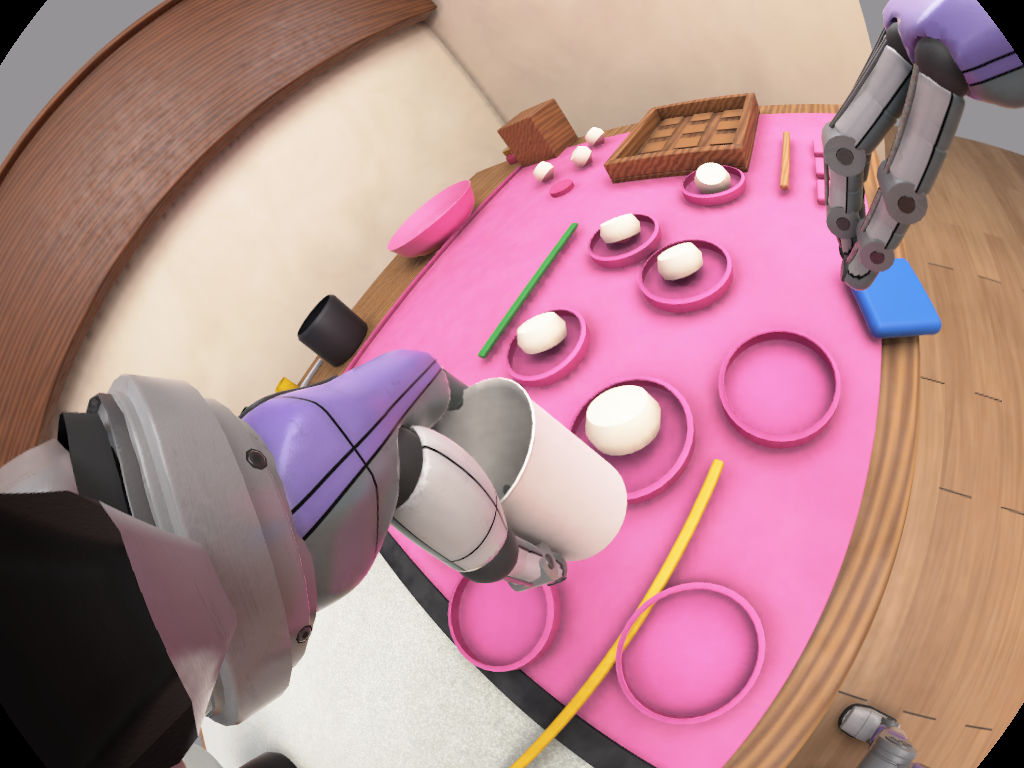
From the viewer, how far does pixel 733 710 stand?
14.7cm

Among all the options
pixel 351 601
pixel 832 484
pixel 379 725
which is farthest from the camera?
pixel 351 601

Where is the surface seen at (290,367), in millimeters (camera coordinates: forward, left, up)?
(1182, 826, 61)

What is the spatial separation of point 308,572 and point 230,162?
4.841ft

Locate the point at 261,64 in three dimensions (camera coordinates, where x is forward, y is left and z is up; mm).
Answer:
(675, 853, 1087)

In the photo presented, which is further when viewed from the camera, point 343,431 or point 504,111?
point 504,111

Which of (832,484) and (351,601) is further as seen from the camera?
(351,601)

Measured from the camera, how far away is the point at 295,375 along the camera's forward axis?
3.941ft

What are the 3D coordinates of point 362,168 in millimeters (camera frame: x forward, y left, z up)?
(1176, 589, 849)

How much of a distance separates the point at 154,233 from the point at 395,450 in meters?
1.432

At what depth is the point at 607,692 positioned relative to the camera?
20.5 centimetres

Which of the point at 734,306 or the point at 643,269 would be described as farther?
the point at 643,269

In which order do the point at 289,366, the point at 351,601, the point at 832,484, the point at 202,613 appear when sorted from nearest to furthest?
the point at 202,613 → the point at 832,484 → the point at 351,601 → the point at 289,366

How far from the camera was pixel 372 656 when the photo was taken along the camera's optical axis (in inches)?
13.12

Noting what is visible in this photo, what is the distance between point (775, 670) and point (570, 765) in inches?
6.90

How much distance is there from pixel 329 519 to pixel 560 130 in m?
1.170

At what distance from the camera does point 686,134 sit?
59.4cm

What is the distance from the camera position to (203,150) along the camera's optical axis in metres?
0.672

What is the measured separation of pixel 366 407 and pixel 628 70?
5.184 feet

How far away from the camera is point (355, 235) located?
4.062ft

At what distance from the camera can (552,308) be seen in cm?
51.3

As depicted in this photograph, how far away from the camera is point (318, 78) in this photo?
3.025 feet

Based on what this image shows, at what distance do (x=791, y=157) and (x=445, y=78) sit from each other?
1572 mm
